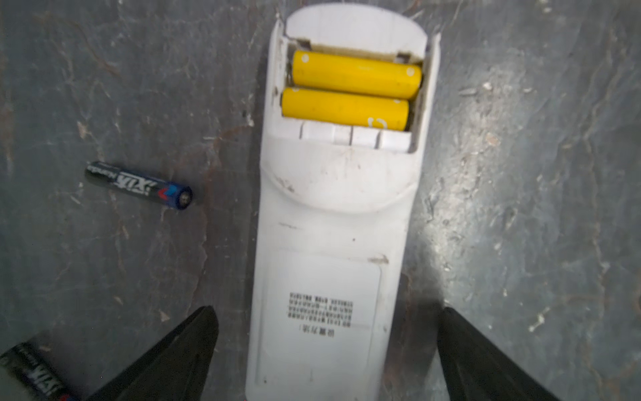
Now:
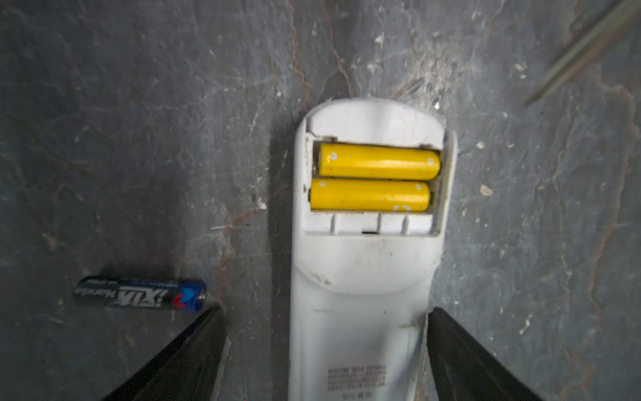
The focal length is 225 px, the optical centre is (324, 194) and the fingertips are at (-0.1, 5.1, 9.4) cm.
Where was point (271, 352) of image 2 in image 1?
[243, 277]
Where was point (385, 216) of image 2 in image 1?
[357, 129]
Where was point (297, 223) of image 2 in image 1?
[267, 125]
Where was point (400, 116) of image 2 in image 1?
[377, 19]
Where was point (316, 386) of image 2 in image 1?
[277, 308]
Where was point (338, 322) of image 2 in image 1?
[303, 241]
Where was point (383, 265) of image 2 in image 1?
[350, 178]
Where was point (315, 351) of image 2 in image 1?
[278, 269]
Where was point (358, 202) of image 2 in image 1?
[329, 110]
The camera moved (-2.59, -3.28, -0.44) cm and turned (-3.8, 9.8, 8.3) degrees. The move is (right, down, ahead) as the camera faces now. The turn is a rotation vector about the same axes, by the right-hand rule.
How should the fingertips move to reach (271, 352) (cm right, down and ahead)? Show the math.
Same point in image 1: (243, 277)
Lens distortion: small
Corrected for the turn = (243, 277) rotated by (3.8, -9.8, -8.3) degrees = (212, 280)
Shift in y = 280 - 352 = -72 px
Pixels from centre = 280 - 194 = 86 px
Depth = (focal length * move down - pixels from centre * move ahead) / shift = (225 * (-3.28) - 86 * (-0.44)) / (-72) = (-738 - (-37.84)) / (-72) = -700.16 / (-72) = 9.7 cm
Right of the camera ≈ -2.3 cm
Down from the camera ≈ 6.4 cm
From the fingertips = (right, down, depth) - fingertips = (-2.3, 6.4, 9.7) - (-0.1, 5.1, 9.4) = (-2.2, 1.3, 0.3) cm
If I closed now, would that point be between the fingertips? maybe
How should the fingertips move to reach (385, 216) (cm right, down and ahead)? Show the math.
Same point in image 1: (357, 129)
Lens distortion: small
Corrected for the turn = (357, 129) rotated by (3.8, -9.8, -8.3) degrees = (308, 112)
Shift in y = 112 - 216 = -104 px
Pixels from centre = 112 - 194 = -82 px
Depth = (focal length * move down - pixels from centre * move ahead) / shift = (225 * (-3.28) - (-82) * (-0.44)) / (-104) = (-738 - 36.08) / (-104) = -774.08 / (-104) = 7.4 cm
Right of the camera = (x - centre x) * depth / focal length = (385 - 324) * 7.4 / 225 = 2.0 cm
Down from the camera = (y - centre y) * depth / focal length = (216 - 194) * 7.4 / 225 = 0.7 cm
From the fingertips = (right, down, depth) - fingertips = (2.0, 0.7, 7.4) - (-0.1, 5.1, 9.4) = (2.1, -4.4, -2.0) cm
If I closed now, would that point be between the fingertips? no
